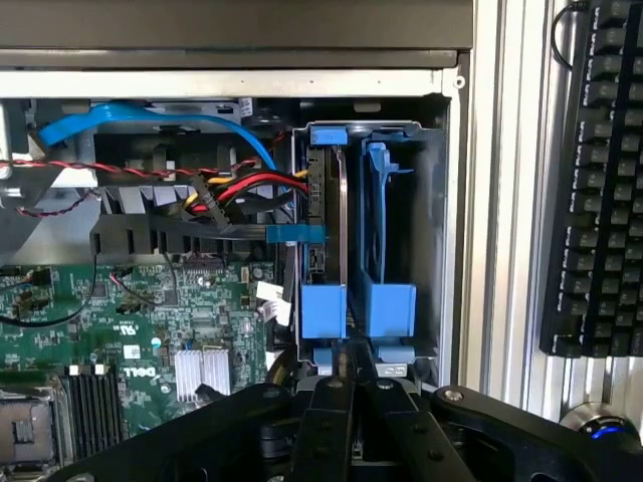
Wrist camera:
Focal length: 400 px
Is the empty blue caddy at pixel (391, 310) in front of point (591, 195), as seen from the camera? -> Yes
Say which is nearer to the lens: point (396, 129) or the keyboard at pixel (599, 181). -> Point (396, 129)
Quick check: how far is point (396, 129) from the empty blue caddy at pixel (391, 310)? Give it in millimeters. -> About 88 millimeters
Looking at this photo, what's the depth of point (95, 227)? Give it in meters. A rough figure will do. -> About 0.24 meters
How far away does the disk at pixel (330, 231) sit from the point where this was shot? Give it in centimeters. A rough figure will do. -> About 19 centimeters
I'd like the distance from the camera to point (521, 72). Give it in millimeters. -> About 334 millimeters
